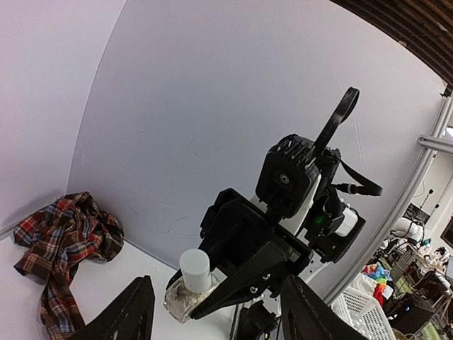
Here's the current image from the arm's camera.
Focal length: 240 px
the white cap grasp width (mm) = 14
